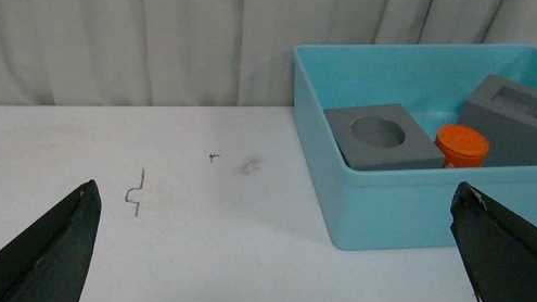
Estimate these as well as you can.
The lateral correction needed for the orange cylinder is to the right.
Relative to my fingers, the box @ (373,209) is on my right.
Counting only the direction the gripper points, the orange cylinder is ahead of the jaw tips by 24.6 centimeters.
